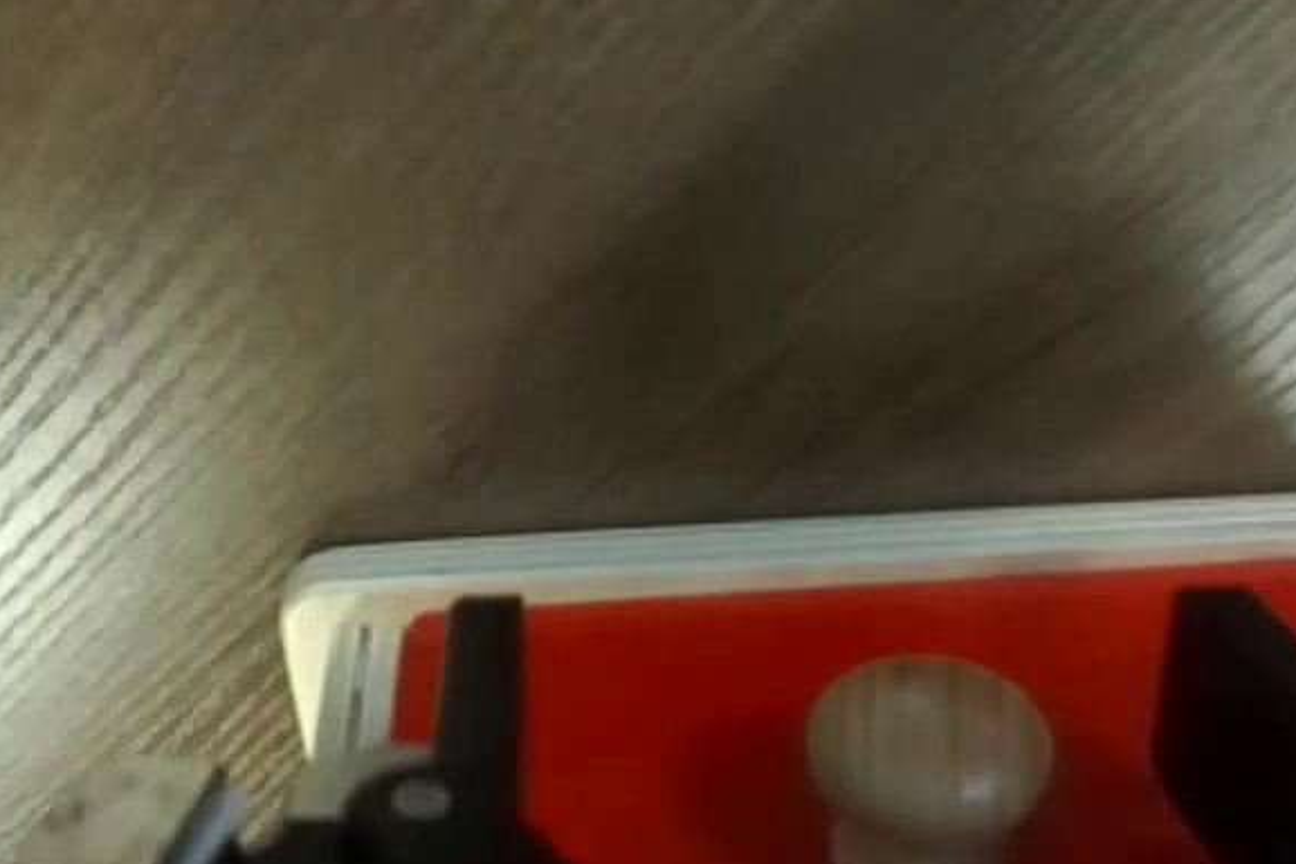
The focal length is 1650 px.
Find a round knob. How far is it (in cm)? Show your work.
Location: (933, 746)
Endpoints: (809, 731), (1017, 828)
Span in the image = √((1017 − 809)² + (828 − 731)²) = 230 px
Real span ≈ 2.4 cm
Depth = focal length × real span / span in the image = 1650 × 2.4 / 230 = 17.2 cm
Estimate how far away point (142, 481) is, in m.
0.219
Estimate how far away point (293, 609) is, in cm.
22.1
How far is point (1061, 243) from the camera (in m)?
0.195
